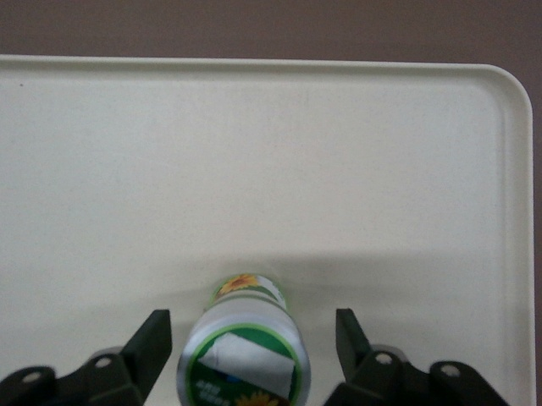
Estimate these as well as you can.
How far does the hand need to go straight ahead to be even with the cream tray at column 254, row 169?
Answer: 7.2 cm
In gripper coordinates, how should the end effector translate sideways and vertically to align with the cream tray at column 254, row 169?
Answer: Left 0.4 cm and up 6.7 cm
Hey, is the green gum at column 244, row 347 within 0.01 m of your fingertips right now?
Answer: No
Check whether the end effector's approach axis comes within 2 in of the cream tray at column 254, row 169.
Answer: No
